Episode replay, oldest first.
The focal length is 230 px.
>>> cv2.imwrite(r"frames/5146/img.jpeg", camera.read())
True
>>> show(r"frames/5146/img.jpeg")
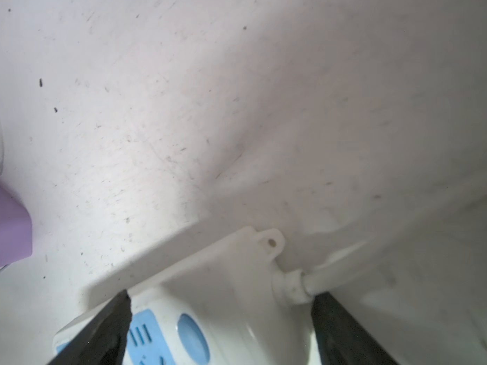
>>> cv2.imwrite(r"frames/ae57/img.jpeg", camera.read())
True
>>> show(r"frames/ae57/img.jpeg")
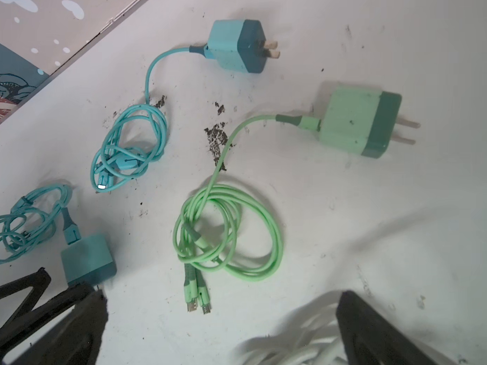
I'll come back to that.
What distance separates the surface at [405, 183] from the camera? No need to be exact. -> Approx. 185 mm
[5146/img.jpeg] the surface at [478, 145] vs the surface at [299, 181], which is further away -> The surface at [299, 181]
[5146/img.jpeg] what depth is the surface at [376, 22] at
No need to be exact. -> Approx. 78 mm
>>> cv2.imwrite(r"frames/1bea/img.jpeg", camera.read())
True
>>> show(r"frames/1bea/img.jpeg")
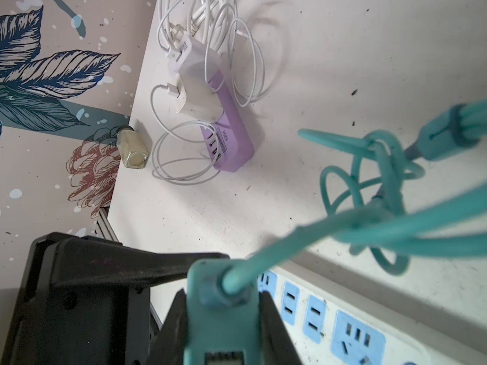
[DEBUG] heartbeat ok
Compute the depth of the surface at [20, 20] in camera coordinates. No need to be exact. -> Approx. 418 mm
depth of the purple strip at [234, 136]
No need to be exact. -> Approx. 284 mm
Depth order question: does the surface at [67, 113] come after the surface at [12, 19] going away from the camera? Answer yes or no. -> Yes
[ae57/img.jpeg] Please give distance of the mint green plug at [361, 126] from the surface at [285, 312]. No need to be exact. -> Approx. 144 mm
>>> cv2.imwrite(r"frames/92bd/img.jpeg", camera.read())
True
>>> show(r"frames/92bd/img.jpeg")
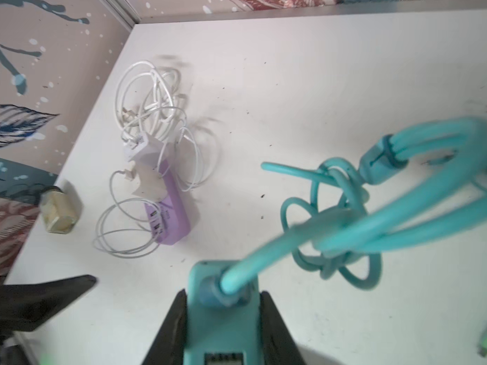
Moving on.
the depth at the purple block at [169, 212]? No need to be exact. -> Approx. 352 mm
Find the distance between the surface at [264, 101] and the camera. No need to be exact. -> Approx. 376 mm
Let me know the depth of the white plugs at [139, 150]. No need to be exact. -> Approx. 339 mm
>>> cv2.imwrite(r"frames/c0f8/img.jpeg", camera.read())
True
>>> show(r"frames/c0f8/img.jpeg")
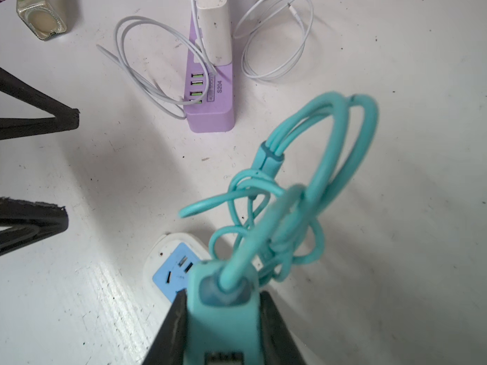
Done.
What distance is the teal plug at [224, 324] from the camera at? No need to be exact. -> Approx. 76 mm
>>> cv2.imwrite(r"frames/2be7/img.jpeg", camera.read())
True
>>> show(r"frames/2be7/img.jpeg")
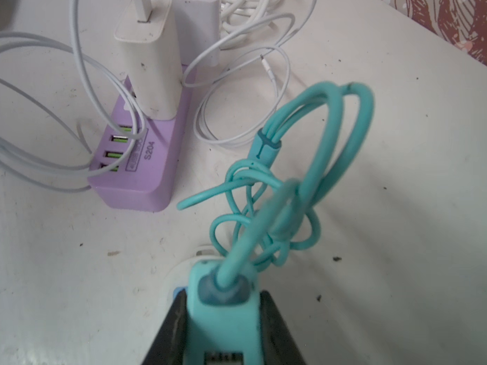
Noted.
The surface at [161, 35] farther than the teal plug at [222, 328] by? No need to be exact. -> Approx. 46 mm
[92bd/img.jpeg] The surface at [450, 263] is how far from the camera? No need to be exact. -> Approx. 250 mm
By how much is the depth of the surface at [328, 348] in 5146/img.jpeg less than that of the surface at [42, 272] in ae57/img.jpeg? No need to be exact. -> 140 mm
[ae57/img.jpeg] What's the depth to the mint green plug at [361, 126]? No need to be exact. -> Approx. 172 mm
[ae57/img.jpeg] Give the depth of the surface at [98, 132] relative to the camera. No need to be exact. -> Approx. 280 mm
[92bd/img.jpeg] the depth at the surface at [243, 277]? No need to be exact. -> Approx. 75 mm
